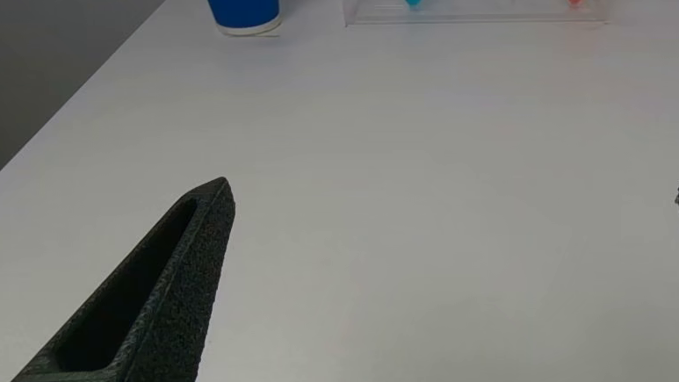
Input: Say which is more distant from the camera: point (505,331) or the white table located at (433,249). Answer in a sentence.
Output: Between point (505,331) and the white table located at (433,249), the object deeper in the scene is the white table located at (433,249).
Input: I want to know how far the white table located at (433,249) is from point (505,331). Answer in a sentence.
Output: The white table located at (433,249) and point (505,331) sit about 6.3 centimetres from each other.
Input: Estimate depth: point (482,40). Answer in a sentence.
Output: Relative to the camera, point (482,40) sits at a depth of 48.2 centimetres.
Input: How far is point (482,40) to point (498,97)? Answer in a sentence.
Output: The straight-line distance between point (482,40) and point (498,97) is 9.7 centimetres.
